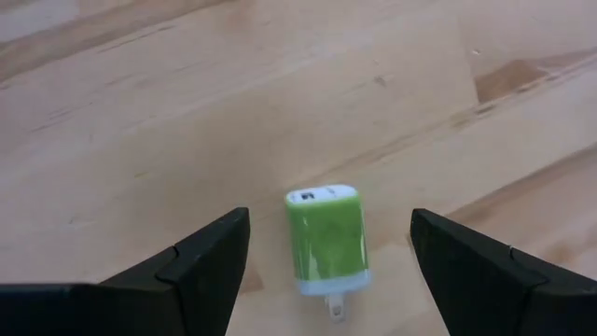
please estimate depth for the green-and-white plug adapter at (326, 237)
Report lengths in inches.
4 inches.
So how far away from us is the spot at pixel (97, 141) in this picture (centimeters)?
11 centimeters.
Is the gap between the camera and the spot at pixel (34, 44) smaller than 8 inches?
yes
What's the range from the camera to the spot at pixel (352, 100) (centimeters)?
13 centimeters, roughly.
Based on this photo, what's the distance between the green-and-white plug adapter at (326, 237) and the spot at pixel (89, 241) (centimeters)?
It comes to 9 centimeters.
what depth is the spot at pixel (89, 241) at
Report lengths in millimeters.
Maybe 117 millimeters.
